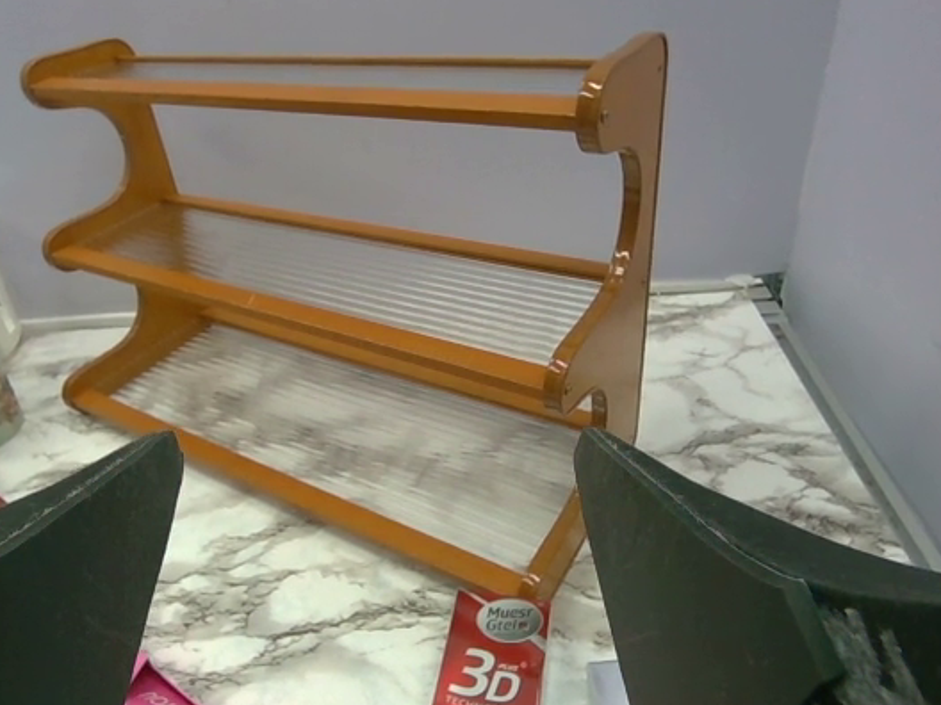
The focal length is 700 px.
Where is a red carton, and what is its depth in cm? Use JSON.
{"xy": [485, 695], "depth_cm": 36.4}
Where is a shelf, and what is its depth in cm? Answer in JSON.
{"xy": [364, 280], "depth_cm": 52.7}
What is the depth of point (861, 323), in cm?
59.9
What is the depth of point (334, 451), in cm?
59.3
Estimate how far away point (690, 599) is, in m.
0.090
